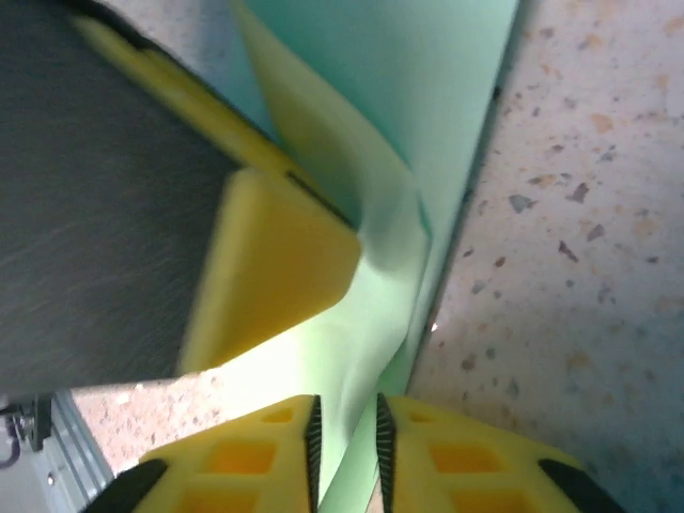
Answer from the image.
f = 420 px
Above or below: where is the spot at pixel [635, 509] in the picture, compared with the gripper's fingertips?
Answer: In the picture, the spot at pixel [635, 509] is below the gripper's fingertips.
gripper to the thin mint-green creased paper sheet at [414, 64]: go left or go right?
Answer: The answer is right.
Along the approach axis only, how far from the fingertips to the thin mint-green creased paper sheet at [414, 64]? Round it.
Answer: About 3 centimeters along the axis.
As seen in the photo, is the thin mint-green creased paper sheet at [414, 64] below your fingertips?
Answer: No.
